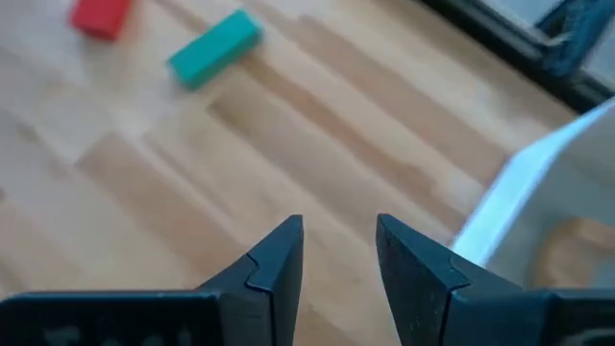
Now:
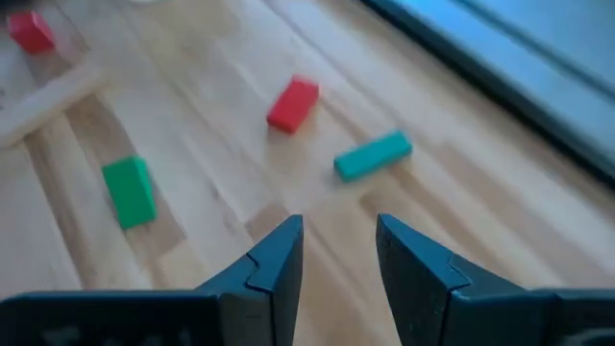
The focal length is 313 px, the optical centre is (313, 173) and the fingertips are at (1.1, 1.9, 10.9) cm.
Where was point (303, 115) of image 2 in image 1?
[123, 14]
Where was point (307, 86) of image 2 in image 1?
out of view
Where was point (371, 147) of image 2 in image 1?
[211, 37]
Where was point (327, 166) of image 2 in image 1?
[163, 72]
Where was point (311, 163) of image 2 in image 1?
[143, 72]
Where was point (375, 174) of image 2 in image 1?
[223, 71]
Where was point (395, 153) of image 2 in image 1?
[242, 39]
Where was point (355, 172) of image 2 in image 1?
[197, 72]
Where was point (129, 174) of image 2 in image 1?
out of view
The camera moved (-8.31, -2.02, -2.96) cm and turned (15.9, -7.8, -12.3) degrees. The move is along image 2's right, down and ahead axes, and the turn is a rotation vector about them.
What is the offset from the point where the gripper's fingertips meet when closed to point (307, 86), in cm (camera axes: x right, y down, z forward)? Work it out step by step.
Same point in image 1: out of view, so can't triangulate
Depth ≈ 32.8 cm
Right of the camera = (x - centre x) * depth / focal length = (307 - 313) * 32.8 / 313 = -0.6 cm
Down from the camera = (y - centre y) * depth / focal length = (86 - 173) * 32.8 / 313 = -9.1 cm
From the fingertips = (right, down, depth) - fingertips = (-0.6, -9.1, 32.8) - (1.1, 1.9, 10.9) = (-1.7, -11.0, 21.9) cm
If I closed now, would that point be between the fingertips? no
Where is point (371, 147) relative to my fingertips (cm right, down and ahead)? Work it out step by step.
Same point in image 1: (211, 37)
Lens distortion: small
Corrected for the turn = (211, 37) rotated by (-15.9, 7.8, 12.3) degrees = (281, 121)
Parallax in x = 281 - 371 = -90 px
Pixels from centre = 281 - 313 = -32 px
Depth = (focal length * move right - pixels from centre * move ahead) / parallax = (313 * (-8.31) - (-32) * (-2.96)) / (-90) = (-2601.03 - 94.72) / (-90) = -2695.75 / (-90) = 30.0 cm
Right of the camera = (x - centre x) * depth / focal length = (371 - 313) * 30.0 / 313 = 5.6 cm
Down from the camera = (y - centre y) * depth / focal length = (147 - 173) * 30.0 / 313 = -2.5 cm
From the fingertips = (right, down, depth) - fingertips = (5.6, -2.5, 30.0) - (1.1, 1.9, 10.9) = (4.5, -4.4, 19.1) cm
If I closed now, would that point be between the fingertips? no
